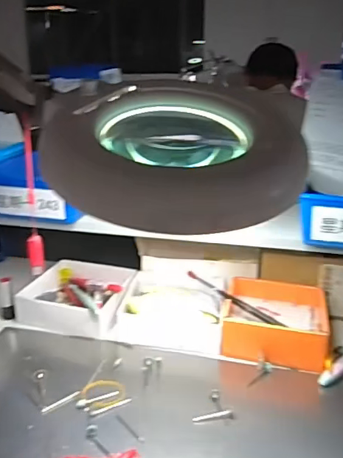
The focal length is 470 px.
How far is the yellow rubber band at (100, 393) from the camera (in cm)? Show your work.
Opposite edges: (75, 403), (124, 390)
True span ≈ 5.4 cm
Apparent span = sqrt((124 - 75)^2 + (403 - 390)^2) = 51 px
Depth = focal length * true span / apparent span = 470 * 5.4 / 51 = 49.8 cm
